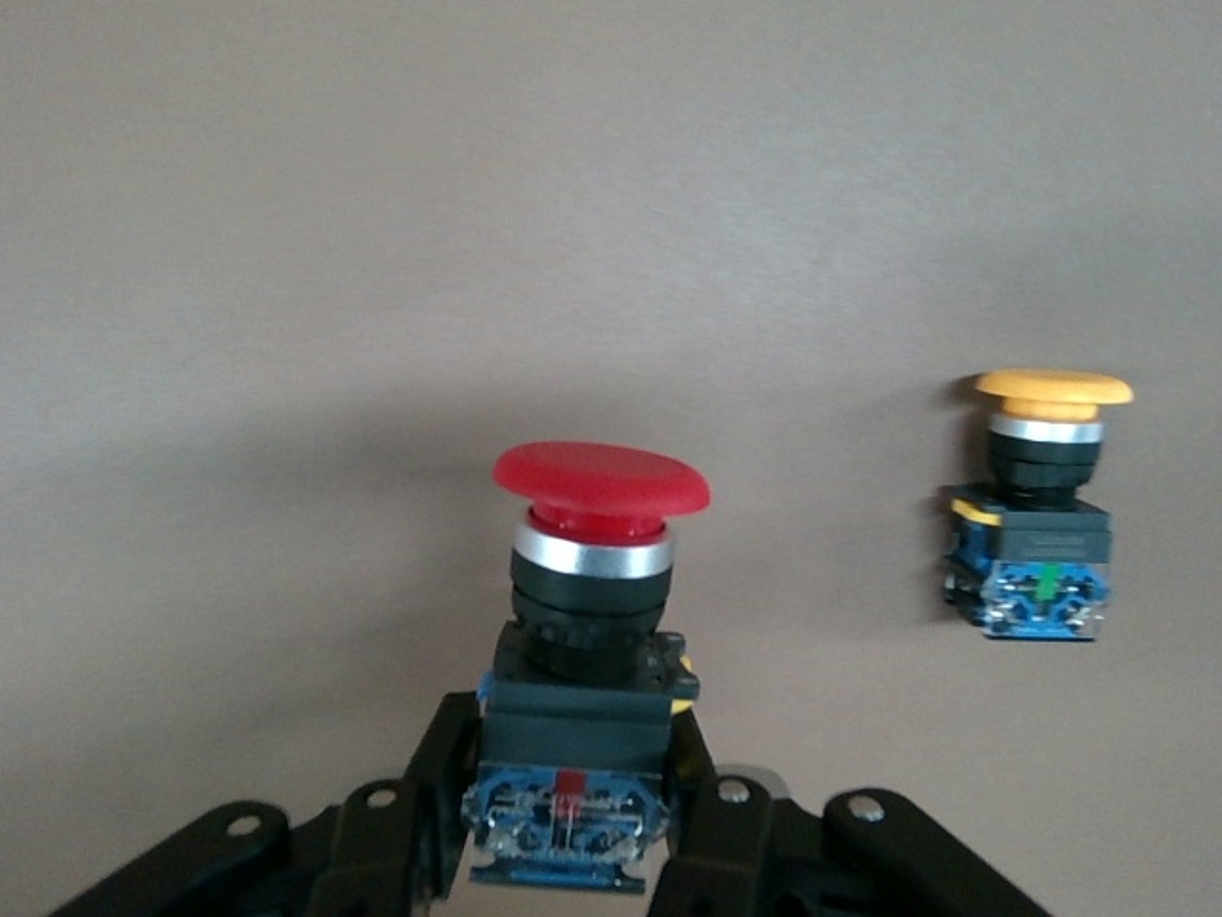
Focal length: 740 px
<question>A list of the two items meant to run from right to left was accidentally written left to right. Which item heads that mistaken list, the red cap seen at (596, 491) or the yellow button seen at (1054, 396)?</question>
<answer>The red cap.</answer>
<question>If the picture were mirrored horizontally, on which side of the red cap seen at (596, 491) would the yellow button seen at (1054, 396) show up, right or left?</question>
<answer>Left.</answer>
